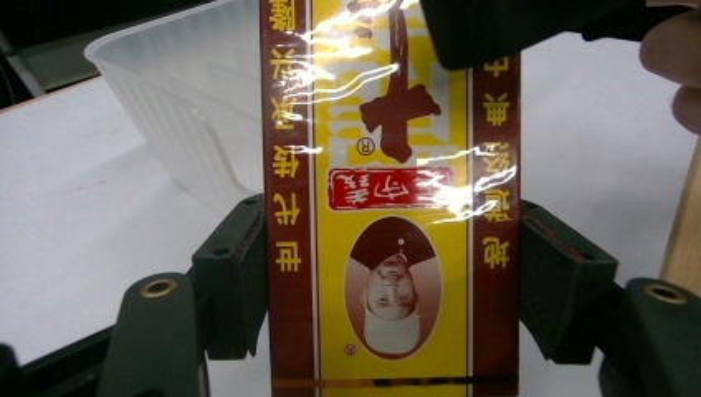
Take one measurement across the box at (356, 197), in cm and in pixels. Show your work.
True size ≈ 5.3 cm
Opposite edges: (267, 199), (518, 196)
Size in the image = √((518 − 267)² + (199 − 196)²) = 251 px
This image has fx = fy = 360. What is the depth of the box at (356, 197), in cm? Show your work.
Distance = focal length × true size ÷ size in the image = 360 × 5.3 ÷ 251 = 7.6 cm
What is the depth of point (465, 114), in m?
0.075
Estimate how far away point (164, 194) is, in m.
0.246
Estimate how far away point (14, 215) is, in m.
0.238
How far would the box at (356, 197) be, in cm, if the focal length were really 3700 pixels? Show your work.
Distance = focal length × true size ÷ size in the image = 3700 × 5.3 ÷ 251 = 78.1 cm
